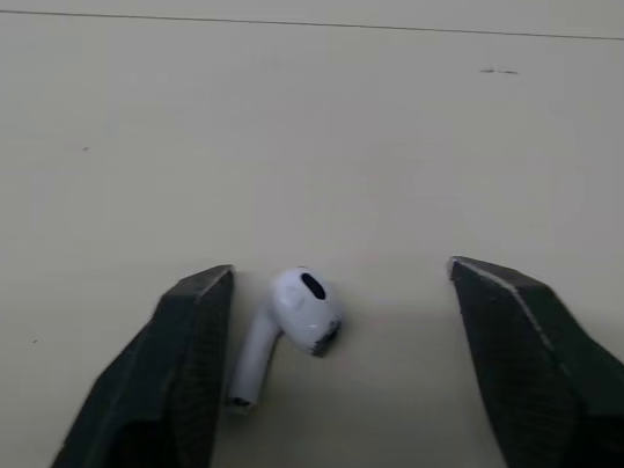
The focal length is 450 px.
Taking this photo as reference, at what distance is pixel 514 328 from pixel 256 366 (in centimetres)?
4.8

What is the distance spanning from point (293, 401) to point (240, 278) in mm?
29

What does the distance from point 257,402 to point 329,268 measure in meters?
0.033

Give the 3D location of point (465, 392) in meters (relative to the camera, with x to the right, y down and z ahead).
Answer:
(0.030, 0.031, 0.088)

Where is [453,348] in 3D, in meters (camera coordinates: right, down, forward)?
(0.029, 0.024, 0.094)

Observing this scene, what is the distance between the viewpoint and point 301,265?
0.103 m

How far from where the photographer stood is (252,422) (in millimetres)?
88

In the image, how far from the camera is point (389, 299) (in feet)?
0.327

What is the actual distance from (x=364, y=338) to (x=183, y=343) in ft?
0.138

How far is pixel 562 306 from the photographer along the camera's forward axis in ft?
0.232

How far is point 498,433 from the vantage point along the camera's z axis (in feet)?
0.244

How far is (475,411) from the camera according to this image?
0.086 metres

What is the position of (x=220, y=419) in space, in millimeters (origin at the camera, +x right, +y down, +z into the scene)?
(-18, 36, 87)

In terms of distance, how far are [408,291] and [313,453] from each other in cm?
3.9

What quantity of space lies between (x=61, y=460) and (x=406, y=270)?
73 mm

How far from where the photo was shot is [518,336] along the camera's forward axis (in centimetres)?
7.0

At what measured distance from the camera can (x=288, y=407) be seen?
89 millimetres

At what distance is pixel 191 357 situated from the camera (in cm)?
6.9
